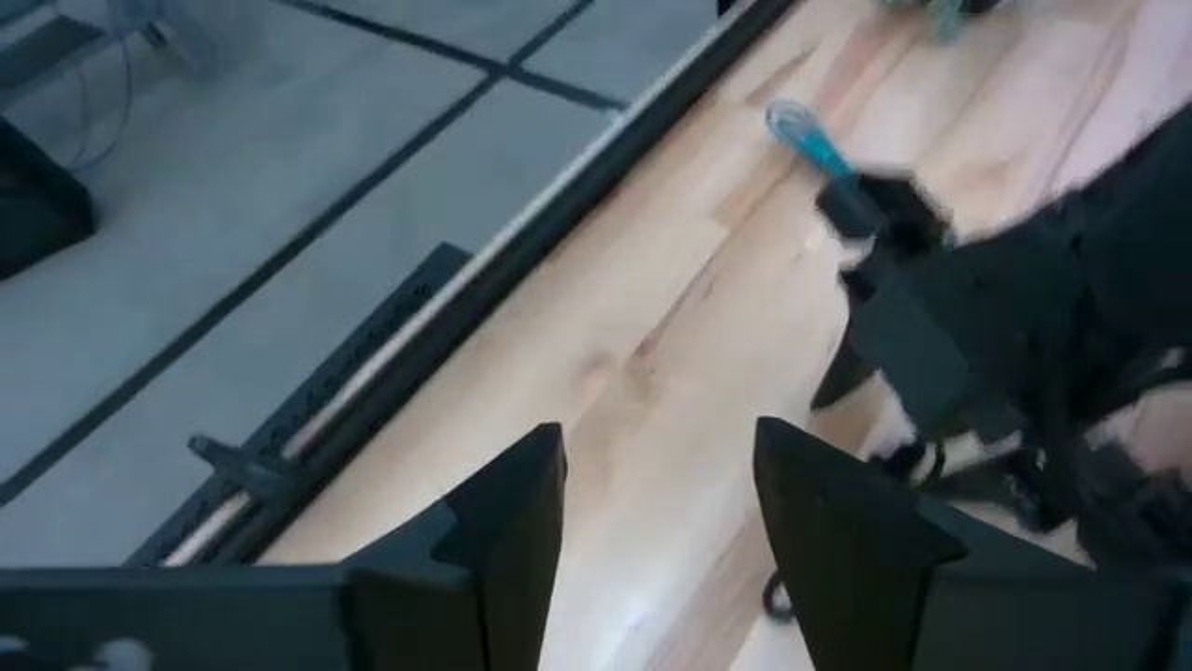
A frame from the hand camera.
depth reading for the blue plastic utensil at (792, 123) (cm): 41.4
